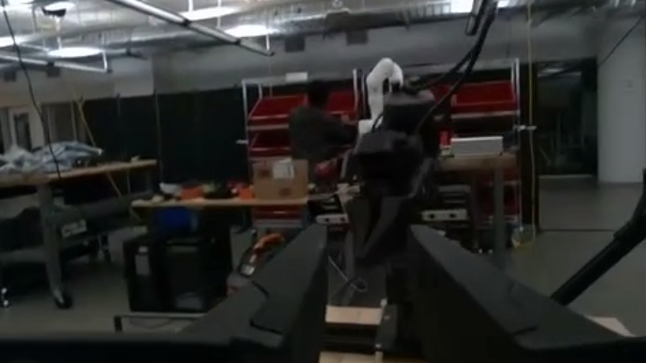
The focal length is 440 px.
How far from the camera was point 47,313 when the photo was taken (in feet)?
10.490

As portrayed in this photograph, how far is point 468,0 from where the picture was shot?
4308mm

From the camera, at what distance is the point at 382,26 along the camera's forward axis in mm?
4915

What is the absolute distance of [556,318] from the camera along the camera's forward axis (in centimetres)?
6.2

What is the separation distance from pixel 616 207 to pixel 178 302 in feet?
14.515

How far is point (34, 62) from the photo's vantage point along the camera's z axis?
5.142 metres

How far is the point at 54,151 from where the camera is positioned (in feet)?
11.152

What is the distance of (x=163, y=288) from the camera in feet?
9.985

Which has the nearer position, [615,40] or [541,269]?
[541,269]

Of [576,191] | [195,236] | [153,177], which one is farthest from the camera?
[576,191]

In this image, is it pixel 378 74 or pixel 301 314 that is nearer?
pixel 301 314

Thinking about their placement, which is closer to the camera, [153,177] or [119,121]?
[153,177]

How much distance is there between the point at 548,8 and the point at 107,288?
5.094 meters

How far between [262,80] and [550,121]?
3.276 meters

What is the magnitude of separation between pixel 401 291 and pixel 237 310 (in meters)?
0.697

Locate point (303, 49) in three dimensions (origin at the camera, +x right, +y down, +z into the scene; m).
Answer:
(-0.224, -1.505, 5.041)

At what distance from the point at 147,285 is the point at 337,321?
2.585m

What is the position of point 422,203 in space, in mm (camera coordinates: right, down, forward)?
(100, 22, 447)

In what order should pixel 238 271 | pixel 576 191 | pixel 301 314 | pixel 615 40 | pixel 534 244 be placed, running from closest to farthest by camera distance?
pixel 301 314 → pixel 238 271 → pixel 534 244 → pixel 615 40 → pixel 576 191

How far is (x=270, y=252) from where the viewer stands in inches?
99.97

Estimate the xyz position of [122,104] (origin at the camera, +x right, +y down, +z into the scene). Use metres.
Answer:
(-2.184, -0.838, 4.838)

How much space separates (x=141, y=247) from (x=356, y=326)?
2.625m

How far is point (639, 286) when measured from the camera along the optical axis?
2.816 meters
